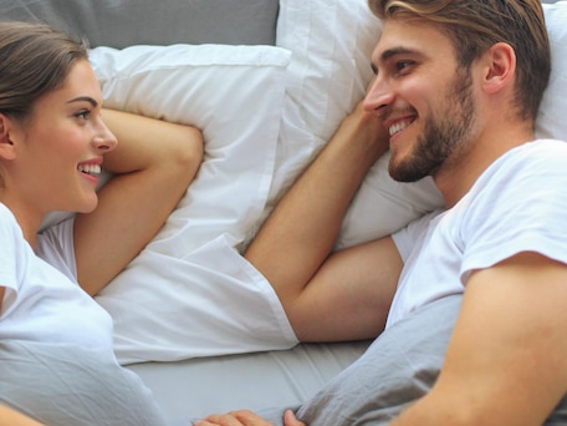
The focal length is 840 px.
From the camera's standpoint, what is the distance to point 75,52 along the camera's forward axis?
53.8 inches

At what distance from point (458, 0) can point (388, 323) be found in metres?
0.56

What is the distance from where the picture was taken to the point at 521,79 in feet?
4.80

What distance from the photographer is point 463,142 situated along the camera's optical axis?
56.4 inches

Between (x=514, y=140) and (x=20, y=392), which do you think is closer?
(x=20, y=392)

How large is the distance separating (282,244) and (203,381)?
284 mm

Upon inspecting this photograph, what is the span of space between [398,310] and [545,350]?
37 cm

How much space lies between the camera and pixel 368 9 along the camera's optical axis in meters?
1.64

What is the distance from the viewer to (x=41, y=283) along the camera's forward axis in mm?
1191

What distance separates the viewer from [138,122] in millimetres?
1510

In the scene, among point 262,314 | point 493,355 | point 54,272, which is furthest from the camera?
point 262,314

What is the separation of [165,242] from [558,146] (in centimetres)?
70

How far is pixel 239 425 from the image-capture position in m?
1.26

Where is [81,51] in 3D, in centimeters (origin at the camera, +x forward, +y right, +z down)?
(139, -34, -27)

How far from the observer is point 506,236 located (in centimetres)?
108

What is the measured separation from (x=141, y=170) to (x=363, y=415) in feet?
2.05

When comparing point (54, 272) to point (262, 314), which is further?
point (262, 314)

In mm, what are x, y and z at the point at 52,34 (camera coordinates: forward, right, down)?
(1382, -381, -295)

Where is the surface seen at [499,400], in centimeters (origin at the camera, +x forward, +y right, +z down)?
(98, 25, 22)

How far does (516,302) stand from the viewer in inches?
40.0

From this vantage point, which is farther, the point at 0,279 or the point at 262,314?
the point at 262,314

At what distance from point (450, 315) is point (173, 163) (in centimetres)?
61

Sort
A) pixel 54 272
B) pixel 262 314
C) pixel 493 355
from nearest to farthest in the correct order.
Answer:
pixel 493 355 → pixel 54 272 → pixel 262 314
